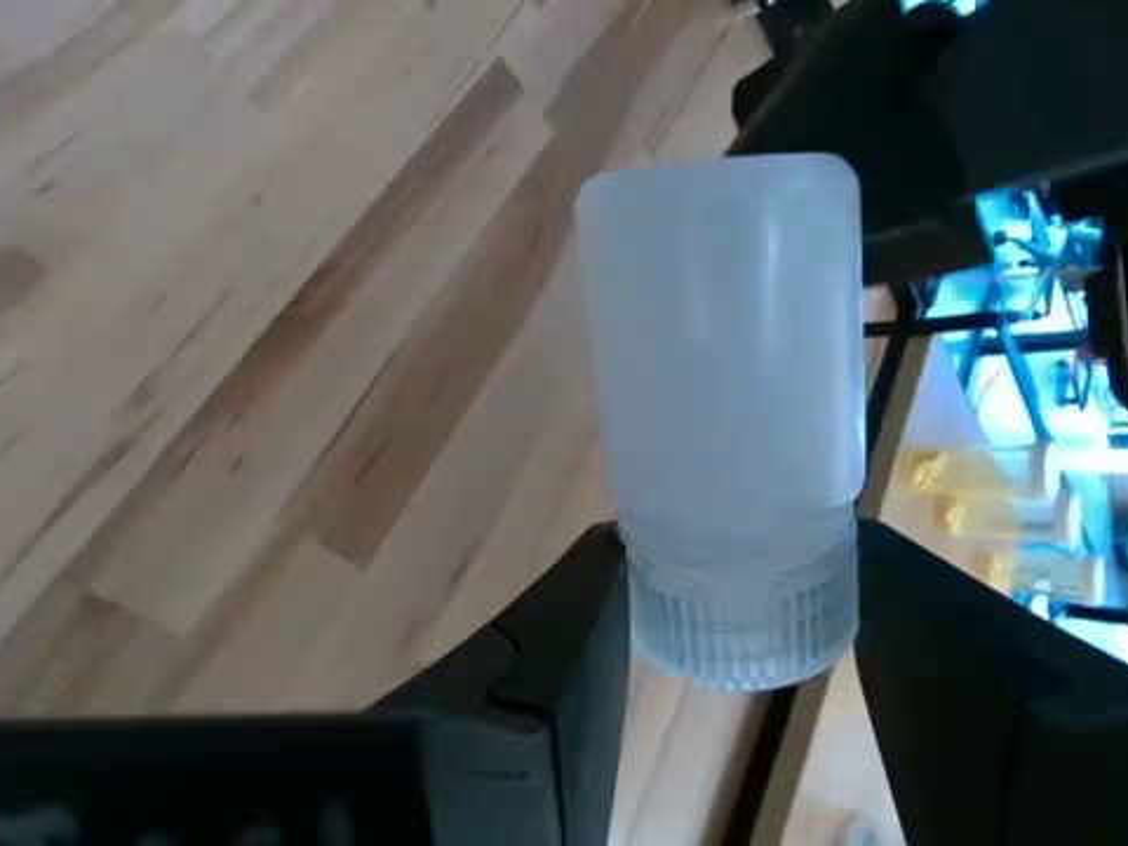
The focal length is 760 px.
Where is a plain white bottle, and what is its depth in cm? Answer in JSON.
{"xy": [720, 245], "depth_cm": 8.3}
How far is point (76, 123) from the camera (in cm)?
23.4
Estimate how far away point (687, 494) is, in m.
0.092
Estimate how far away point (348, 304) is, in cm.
30.4
